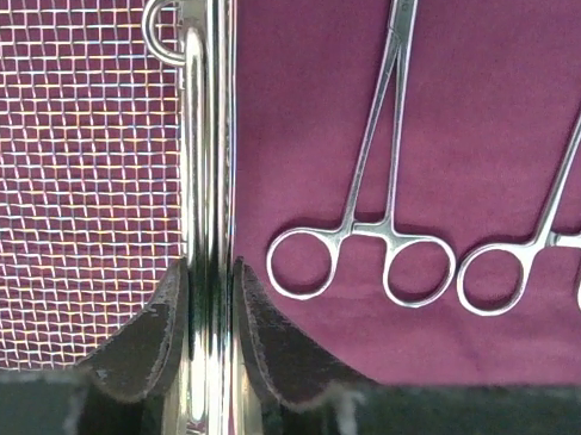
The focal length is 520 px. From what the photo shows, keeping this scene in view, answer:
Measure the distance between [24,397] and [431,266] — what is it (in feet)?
0.625

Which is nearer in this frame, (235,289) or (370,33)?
(235,289)

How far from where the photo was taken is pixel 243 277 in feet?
0.417

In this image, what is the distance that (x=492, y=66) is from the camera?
0.596 feet

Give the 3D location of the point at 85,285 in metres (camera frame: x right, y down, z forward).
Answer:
(-0.083, 0.028, 0.200)

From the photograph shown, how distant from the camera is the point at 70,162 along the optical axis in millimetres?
182

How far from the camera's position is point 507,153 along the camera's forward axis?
193mm

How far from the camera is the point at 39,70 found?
0.169m

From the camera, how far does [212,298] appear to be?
0.387ft

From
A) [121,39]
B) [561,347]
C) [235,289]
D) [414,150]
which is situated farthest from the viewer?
[561,347]

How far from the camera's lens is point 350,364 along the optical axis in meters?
0.221

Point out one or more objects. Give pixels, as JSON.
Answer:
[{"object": "rim wire", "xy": [208, 109]}]

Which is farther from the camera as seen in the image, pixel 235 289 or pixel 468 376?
pixel 468 376

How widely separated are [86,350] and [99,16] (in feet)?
0.441

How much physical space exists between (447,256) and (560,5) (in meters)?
0.092

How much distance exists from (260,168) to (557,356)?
146 millimetres

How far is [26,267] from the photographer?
7.68 inches

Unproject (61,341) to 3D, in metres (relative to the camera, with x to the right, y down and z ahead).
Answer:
(-0.097, 0.053, 0.207)
